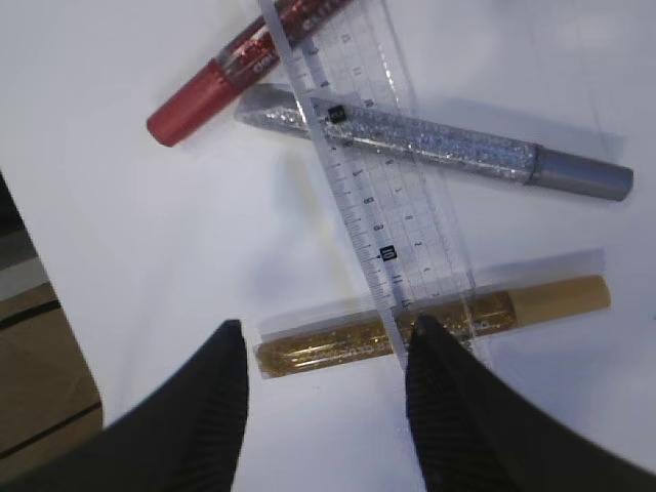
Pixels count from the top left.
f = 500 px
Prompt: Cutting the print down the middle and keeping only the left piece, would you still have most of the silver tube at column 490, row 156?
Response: no

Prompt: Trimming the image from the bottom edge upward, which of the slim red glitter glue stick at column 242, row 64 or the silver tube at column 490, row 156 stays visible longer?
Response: the slim red glitter glue stick

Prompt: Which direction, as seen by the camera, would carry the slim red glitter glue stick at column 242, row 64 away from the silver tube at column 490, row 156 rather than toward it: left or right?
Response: left

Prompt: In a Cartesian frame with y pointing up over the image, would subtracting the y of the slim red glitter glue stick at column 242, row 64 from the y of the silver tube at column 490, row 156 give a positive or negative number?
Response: negative

